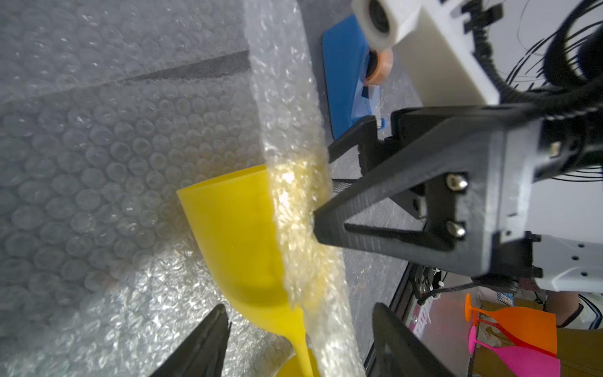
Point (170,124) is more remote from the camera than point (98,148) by 0.022 meters.
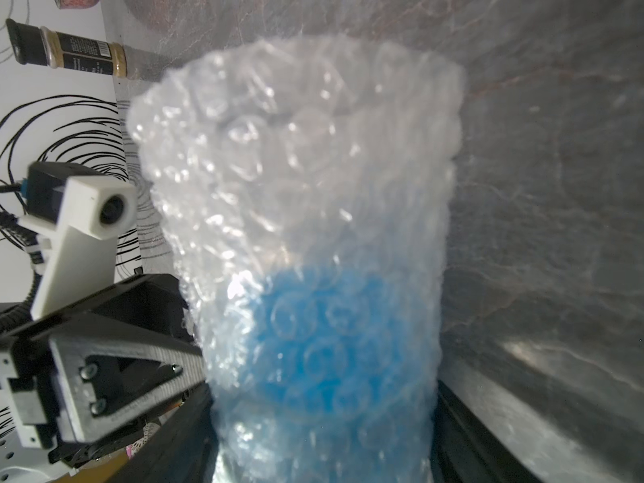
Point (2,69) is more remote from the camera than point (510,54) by 0.331 meters.
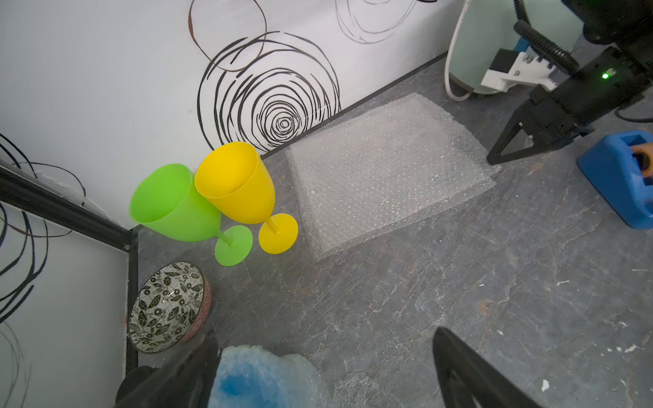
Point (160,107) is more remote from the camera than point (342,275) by 0.059 meters.
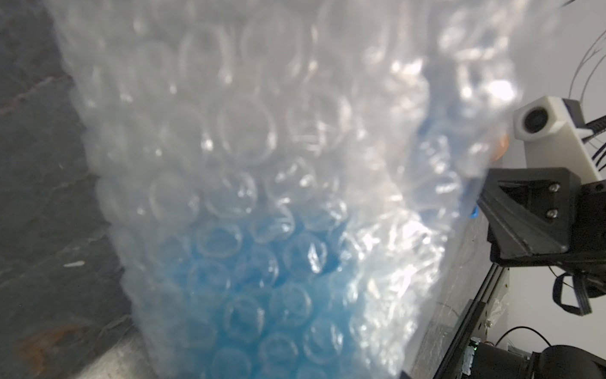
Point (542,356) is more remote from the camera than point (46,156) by 0.268 meters.
